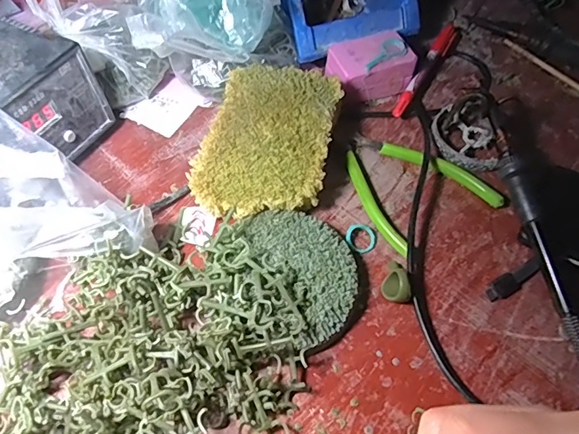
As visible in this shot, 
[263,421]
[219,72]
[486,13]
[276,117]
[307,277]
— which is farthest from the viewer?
[486,13]

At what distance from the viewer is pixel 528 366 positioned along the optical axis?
1.028 ft

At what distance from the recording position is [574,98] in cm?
45.0

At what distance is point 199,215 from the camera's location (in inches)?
14.12

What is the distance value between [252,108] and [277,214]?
8.8 cm

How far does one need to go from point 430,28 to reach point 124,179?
0.355m

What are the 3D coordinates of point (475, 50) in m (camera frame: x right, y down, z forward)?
(0.186, -0.167, 0.481)

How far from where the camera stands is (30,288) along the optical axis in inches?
11.94

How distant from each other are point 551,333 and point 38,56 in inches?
16.00

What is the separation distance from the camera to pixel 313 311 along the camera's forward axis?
0.302 metres

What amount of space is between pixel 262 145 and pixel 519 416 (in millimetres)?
236

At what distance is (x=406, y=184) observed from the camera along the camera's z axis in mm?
388

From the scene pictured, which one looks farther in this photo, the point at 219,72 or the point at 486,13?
the point at 486,13

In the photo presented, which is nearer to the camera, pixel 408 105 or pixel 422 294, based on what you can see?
pixel 422 294

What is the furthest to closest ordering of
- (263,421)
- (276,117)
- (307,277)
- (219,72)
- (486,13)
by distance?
(486,13) > (219,72) > (276,117) > (307,277) > (263,421)

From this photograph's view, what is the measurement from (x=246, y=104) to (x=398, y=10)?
0.615ft

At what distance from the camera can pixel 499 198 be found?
373mm

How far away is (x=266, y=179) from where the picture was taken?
34.0 centimetres

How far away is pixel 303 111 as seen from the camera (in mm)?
361

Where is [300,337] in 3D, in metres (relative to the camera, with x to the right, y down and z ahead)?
(0.007, 0.077, 0.296)

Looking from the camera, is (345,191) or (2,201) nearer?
(2,201)

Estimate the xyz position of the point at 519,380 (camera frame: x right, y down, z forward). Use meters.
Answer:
(0.146, 0.105, 0.308)

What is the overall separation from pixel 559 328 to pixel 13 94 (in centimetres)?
40.3
